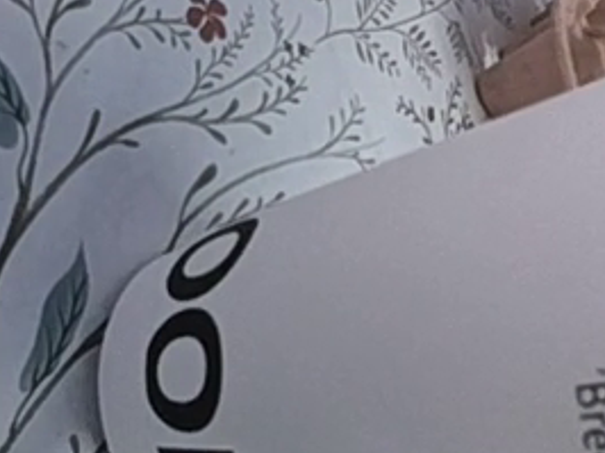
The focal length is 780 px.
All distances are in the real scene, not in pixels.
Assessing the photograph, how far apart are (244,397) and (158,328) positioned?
2.4cm

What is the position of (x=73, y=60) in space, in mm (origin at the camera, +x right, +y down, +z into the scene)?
(-45, -33, 146)

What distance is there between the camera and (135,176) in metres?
0.154

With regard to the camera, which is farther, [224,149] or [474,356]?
[224,149]

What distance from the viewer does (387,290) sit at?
9.5 centimetres

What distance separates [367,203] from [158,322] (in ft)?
0.141

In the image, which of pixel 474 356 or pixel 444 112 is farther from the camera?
pixel 444 112

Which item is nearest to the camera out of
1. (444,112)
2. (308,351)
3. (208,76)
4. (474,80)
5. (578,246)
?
(578,246)

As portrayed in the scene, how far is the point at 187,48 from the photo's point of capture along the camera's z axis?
173 mm

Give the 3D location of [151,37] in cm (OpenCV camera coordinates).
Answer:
(-3.3, -4.1, 16.4)

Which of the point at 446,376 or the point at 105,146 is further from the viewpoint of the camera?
the point at 105,146

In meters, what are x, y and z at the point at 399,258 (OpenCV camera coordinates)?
(0.012, 0.004, 0.096)

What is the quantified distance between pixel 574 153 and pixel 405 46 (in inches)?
7.30

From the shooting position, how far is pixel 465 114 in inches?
11.48

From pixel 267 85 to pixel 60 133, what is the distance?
0.068 metres

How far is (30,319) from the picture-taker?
0.128 metres

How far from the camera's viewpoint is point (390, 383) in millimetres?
93

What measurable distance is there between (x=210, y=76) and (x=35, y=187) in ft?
0.191

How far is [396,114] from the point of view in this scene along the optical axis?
9.75 inches

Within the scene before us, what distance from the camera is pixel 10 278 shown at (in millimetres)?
127

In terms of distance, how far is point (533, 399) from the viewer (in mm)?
81

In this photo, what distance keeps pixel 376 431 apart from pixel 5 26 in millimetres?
98

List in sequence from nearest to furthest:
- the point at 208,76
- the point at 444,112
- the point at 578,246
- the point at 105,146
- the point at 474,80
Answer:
the point at 578,246, the point at 105,146, the point at 208,76, the point at 444,112, the point at 474,80
